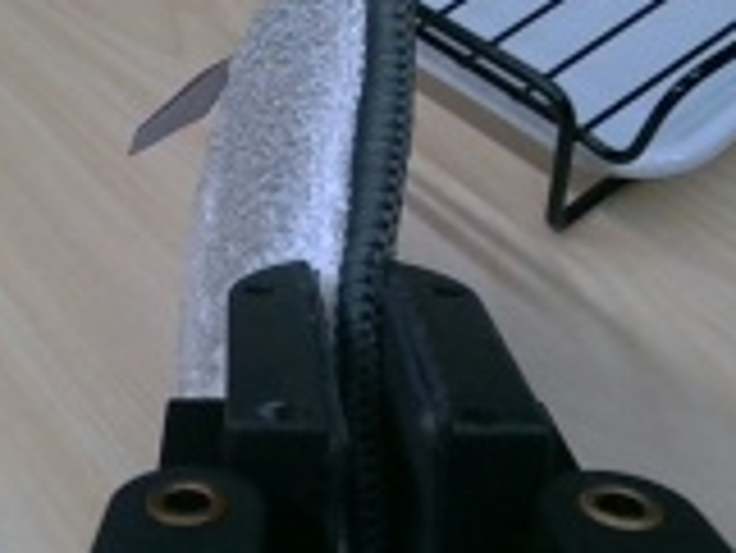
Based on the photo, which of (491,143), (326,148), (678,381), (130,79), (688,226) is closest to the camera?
(326,148)

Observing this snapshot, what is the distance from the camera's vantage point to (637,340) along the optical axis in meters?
0.235

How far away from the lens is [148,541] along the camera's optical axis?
0.209ft

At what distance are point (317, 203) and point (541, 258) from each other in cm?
14.6

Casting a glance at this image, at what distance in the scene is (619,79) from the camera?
28.4 centimetres

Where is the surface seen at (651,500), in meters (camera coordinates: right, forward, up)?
(0.019, 0.072, -0.016)

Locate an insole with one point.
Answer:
(299, 134)

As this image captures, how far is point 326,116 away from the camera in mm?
119

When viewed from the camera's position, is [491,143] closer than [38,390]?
No

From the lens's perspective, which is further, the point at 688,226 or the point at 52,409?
the point at 688,226

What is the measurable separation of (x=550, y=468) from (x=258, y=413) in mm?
22

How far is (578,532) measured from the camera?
69 mm

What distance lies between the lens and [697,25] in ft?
0.965

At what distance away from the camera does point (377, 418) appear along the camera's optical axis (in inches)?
3.63

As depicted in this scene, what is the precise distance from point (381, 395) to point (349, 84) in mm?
43

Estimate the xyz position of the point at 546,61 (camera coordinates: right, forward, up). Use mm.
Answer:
(49, 288, 61)

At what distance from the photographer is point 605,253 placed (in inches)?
9.85

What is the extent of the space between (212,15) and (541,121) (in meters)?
0.129
